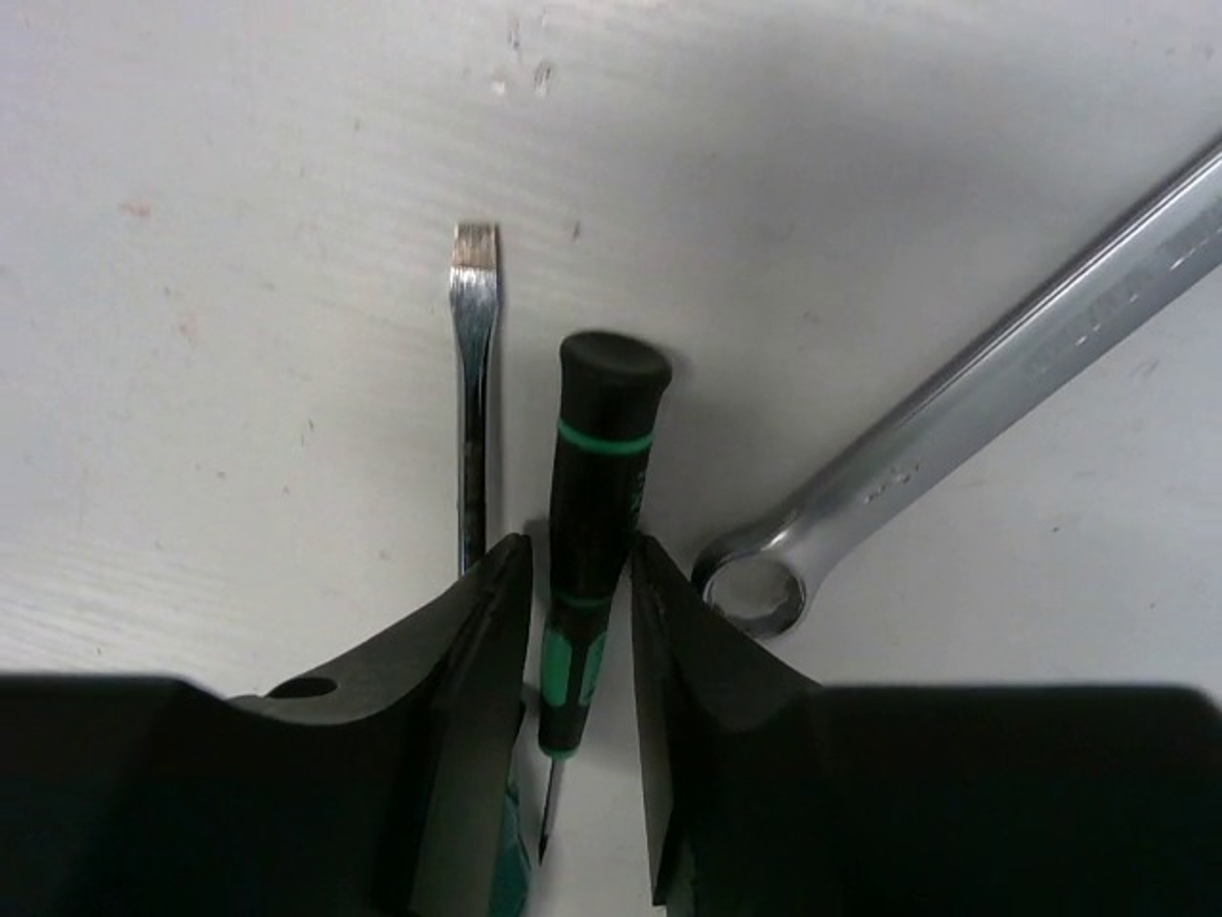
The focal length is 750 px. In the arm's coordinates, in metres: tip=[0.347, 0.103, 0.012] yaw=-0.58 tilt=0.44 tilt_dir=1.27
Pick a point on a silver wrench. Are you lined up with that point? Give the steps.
Silver wrench: pixel (1165, 247)
Going straight down, the gripper lands at: (579, 553)
Gap right in the image: about 0.088 m
Gap up in the image: about 0.063 m
Image right, in the arm's axes = (cos(yaw), sin(yaw)) = (cos(-0.58), sin(-0.58)) = (0.836, -0.548)
Image up, in the arm's axes = (-sin(yaw), cos(yaw)) = (0.548, 0.836)
Move = gap right * image right + gap up * image up = 0.088 * (0.836, -0.548) + 0.063 * (0.548, 0.836) = (0.108, 0.004) m
Target = tip + move = (0.347, 0.103) + (0.108, 0.004) = (0.455, 0.107) m
Distance to move = sqrt(0.108^2 + 0.004^2) = 0.108 m
Lined up (within 0.02 m)? 0.108 >= 0.02, so no
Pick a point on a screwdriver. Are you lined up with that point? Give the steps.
Screwdriver: pixel (613, 377)
Going straight down, the gripper lands at: (579, 553)
Gap right in the image: about 0.008 m
Gap up in the image: about 0.042 m
Image right, in the arm's axes = (cos(yaw), sin(yaw)) = (cos(-0.58), sin(-0.58)) = (0.836, -0.548)
Image up, in the arm's axes = (-sin(yaw), cos(yaw)) = (0.548, 0.836)
Move = gap right * image right + gap up * image up = 0.008 * (0.836, -0.548) + 0.042 * (0.548, 0.836) = (0.030, 0.031) m
Target = tip + move = (0.347, 0.103) + (0.030, 0.031) = (0.377, 0.134) m
Distance to move = sqrt(0.030^2 + 0.031^2) = 0.043 m
Lined up (within 0.02 m)? 0.043 >= 0.02, so no
